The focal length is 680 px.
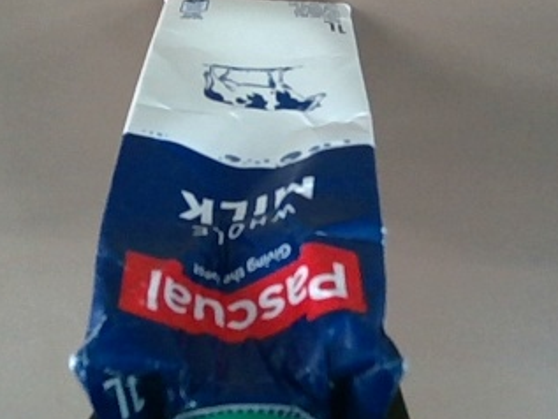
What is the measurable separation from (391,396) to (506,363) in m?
0.276

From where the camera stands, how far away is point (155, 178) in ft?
0.533

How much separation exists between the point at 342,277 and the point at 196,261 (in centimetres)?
3.1

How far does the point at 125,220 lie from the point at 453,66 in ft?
0.573

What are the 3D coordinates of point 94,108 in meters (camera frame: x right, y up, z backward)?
(-0.081, 0.045, -0.299)

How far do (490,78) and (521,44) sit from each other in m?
0.018

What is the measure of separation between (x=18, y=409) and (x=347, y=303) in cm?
35.9

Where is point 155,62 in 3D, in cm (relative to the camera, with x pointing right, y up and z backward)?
(-3.8, 4.6, -21.1)

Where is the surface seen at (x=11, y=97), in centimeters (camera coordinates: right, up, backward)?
(-11.6, 4.9, -29.8)

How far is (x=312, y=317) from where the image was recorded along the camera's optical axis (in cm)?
13.0

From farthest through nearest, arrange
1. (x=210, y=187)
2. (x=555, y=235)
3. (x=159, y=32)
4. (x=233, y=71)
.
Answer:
(x=555, y=235), (x=159, y=32), (x=233, y=71), (x=210, y=187)

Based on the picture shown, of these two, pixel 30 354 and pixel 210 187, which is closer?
pixel 210 187

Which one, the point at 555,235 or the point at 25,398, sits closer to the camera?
the point at 555,235

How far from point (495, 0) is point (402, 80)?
49 millimetres

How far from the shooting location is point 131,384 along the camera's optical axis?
4.82 inches

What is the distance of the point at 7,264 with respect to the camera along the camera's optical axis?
0.359 m

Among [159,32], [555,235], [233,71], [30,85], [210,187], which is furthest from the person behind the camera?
[555,235]

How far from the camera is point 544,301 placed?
34.9 cm

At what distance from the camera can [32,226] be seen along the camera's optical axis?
341 millimetres

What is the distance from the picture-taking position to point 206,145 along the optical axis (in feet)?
0.575

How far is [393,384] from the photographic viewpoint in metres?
0.127

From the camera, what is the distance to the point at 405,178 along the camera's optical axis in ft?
1.015

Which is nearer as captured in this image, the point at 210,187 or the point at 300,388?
the point at 300,388
